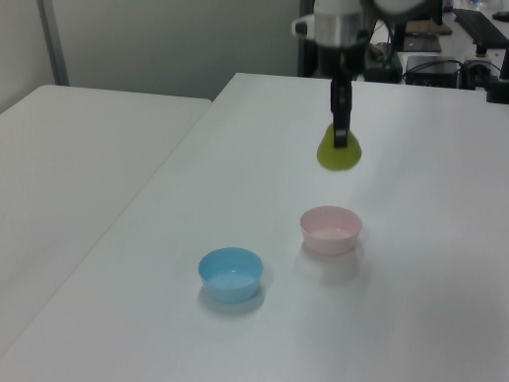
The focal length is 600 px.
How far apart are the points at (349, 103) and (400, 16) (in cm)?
17.6
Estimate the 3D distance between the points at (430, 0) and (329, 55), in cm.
19.2
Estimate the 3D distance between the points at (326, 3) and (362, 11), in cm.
5.8
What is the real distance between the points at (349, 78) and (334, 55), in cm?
4.5
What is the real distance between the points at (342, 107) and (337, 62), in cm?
7.1
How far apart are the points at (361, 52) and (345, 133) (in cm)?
13.6
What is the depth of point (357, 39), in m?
0.926
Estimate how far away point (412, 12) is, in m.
0.799
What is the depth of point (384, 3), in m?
0.795
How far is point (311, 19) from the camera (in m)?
0.948
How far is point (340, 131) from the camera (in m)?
1.012
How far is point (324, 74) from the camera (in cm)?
97.5
